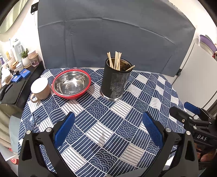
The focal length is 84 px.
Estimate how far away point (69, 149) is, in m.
0.204
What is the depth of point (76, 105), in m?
0.333
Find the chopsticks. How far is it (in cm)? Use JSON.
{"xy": [115, 60], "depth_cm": 33.4}
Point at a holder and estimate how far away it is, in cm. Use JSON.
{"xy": [116, 81], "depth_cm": 29.9}
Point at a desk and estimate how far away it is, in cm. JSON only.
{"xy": [108, 122], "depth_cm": 30.5}
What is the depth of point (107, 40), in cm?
39.9
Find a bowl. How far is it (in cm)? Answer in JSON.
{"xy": [72, 84], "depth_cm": 38.1}
